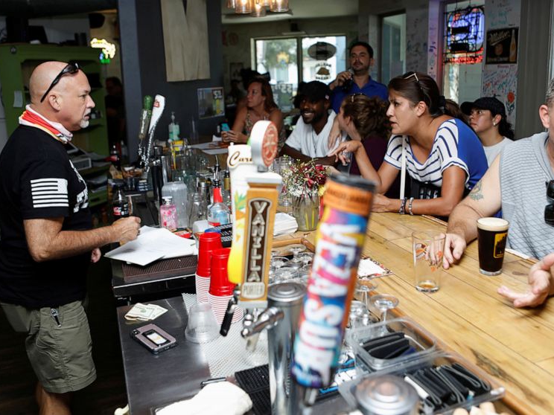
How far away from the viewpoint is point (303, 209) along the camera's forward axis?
7.89 feet

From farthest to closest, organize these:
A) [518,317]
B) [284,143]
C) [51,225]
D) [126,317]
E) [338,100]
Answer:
[338,100], [284,143], [51,225], [126,317], [518,317]

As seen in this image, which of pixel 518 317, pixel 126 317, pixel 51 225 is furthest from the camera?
pixel 51 225

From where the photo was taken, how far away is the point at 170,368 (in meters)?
1.47

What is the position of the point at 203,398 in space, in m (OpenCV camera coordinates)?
(-0.17, 0.44, 1.23)

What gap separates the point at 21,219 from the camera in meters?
2.29

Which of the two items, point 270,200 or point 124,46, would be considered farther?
point 124,46

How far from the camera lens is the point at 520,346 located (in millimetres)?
1321

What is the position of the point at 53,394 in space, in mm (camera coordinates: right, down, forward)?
(-981, 827, 2427)

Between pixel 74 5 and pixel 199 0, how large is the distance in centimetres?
140

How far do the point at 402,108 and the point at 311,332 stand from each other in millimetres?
2456

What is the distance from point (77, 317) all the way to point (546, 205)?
203 cm

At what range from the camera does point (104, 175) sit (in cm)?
700

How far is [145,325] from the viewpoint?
1.73 m

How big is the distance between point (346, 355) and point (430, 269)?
508mm

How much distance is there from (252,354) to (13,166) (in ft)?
4.41

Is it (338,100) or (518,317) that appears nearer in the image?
(518,317)

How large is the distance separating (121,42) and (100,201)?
2.31 meters

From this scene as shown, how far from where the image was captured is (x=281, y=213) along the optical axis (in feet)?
8.70

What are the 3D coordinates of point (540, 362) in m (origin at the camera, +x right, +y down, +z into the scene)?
(0.63, 0.37, 1.25)

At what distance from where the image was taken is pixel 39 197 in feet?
6.91

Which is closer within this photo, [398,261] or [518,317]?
[518,317]

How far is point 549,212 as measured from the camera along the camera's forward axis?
2.02 meters
